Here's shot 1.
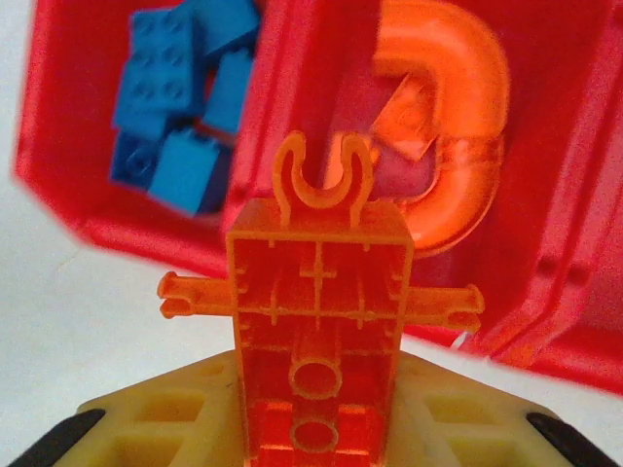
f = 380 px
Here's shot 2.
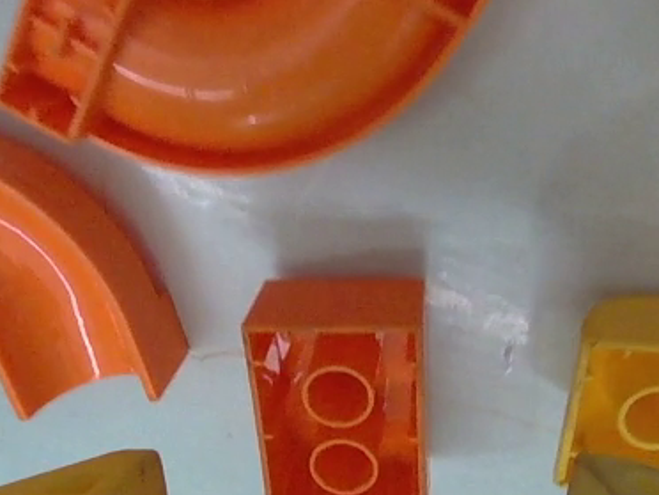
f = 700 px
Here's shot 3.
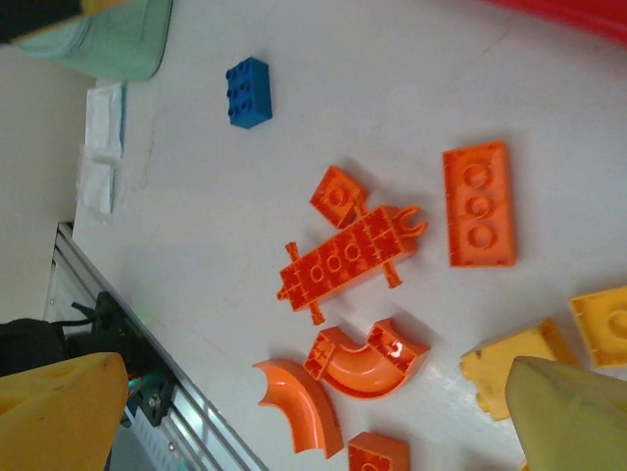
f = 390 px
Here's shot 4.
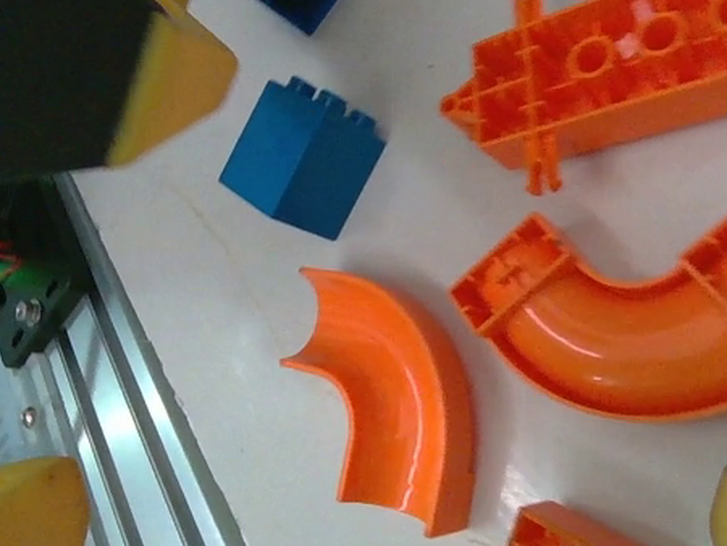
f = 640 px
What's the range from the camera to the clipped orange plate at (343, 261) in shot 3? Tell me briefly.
Roughly 24.4 cm.
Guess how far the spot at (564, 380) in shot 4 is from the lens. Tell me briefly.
About 15.3 cm from the camera.
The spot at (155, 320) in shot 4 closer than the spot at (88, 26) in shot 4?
no
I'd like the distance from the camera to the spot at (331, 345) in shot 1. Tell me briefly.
Approximately 7.2 cm.
